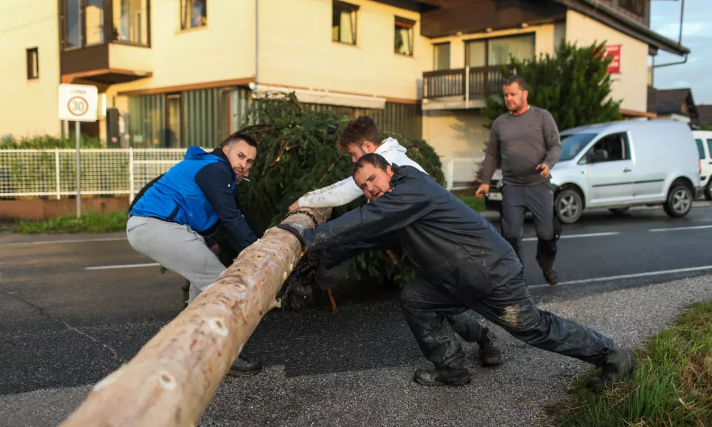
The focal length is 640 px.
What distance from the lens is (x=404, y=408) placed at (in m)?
3.61

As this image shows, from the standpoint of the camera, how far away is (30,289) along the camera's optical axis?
7.08m

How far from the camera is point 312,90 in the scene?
19188mm

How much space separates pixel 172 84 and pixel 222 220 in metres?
16.8

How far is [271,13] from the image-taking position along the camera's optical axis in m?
17.8

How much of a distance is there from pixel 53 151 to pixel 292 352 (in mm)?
13050

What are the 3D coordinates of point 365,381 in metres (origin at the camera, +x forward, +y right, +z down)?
(4.02, 0.06, 1.06)

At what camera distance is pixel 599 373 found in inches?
144

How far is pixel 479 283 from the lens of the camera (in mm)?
3668

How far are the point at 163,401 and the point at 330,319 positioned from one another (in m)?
3.76

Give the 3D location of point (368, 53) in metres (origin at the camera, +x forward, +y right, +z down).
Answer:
(21.25, 0.42, -5.36)

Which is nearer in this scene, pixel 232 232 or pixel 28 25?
pixel 232 232

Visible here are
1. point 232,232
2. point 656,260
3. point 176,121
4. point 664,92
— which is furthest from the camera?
point 664,92

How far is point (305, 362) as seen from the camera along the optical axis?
4438 millimetres

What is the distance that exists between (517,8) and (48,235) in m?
16.7

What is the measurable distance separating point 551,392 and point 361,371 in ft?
3.97

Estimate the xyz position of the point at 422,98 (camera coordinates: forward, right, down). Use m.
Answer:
(23.52, 2.46, -4.25)

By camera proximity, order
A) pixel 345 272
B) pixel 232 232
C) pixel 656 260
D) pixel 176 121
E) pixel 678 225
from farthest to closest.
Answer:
pixel 176 121, pixel 678 225, pixel 656 260, pixel 345 272, pixel 232 232

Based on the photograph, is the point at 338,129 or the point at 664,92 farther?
the point at 664,92

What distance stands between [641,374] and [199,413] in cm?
239

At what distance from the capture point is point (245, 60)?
1772cm

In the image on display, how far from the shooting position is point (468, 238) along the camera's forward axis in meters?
3.68

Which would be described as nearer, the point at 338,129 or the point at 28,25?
the point at 338,129
